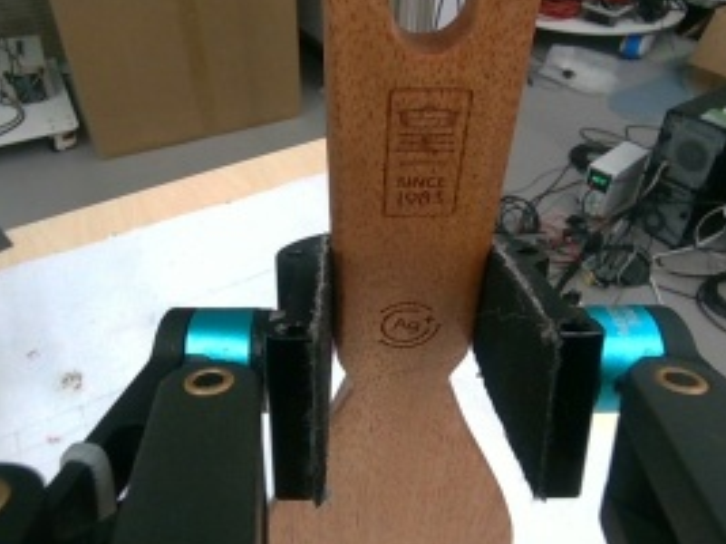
Q1. Out of the spatula at (420, 210) and pixel (80, 248), which is closer in? Use a full sentence.
A1. Comparing how far the spatula at (420, 210) and pixel (80, 248) are from the camera, the nearer is the spatula at (420, 210).

Q2. Out of pixel (610, 36) and pixel (531, 224), which is closer in? Use a full sentence.
A2. Comparing pixel (610, 36) and pixel (531, 224), the smaller distance from the camera belongs to pixel (531, 224).

Q3. Is pixel (126, 232) or is pixel (447, 466) the farther one from the camera? Use a full sentence.
A3. Of pixel (126, 232) and pixel (447, 466), the camera is farther from pixel (126, 232).

Q4. Estimate the camera's range to pixel (537, 178). Use cm. Roughly is fine. Use a full sentence.
A4. Looking through the camera, pixel (537, 178) is about 193 centimetres away.

Q5. Would you say pixel (556, 218) sits under 90 centimetres away from the camera? Write 1 for yes and 0 for no.
A5. 0

